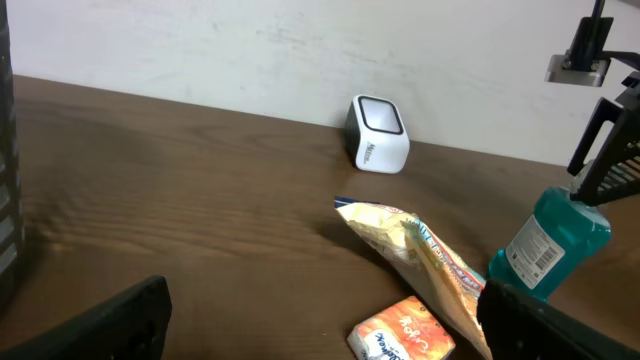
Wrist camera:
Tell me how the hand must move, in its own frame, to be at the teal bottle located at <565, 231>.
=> right 21.9 cm, down 9.6 cm, forward 17.0 cm
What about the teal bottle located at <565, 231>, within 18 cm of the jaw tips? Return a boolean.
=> false
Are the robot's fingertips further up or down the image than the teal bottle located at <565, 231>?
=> down
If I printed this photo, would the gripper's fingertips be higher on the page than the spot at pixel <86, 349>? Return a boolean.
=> true
